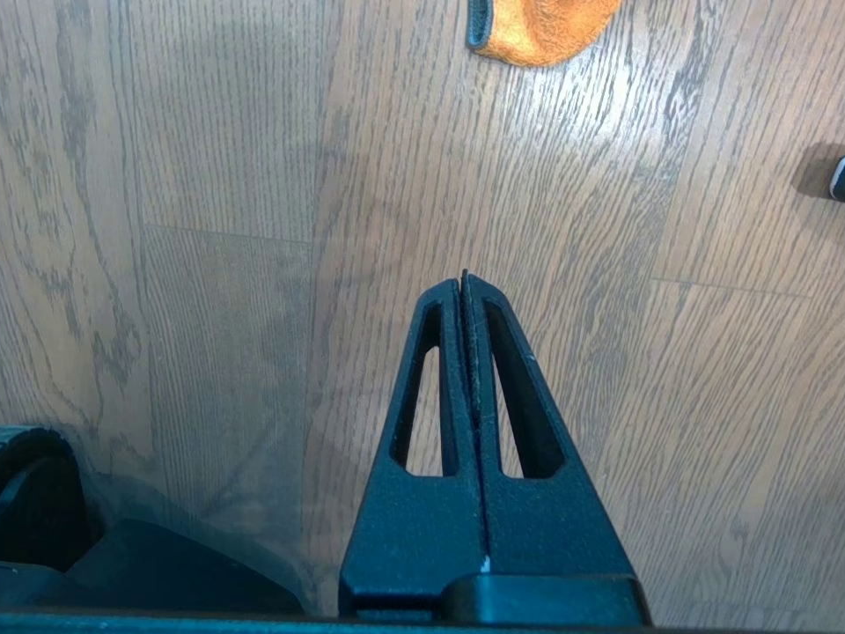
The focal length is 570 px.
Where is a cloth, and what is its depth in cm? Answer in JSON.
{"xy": [524, 32], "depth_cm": 35.1}
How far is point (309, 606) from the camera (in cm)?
55.8
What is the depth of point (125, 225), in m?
0.420
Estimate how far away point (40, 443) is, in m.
0.452
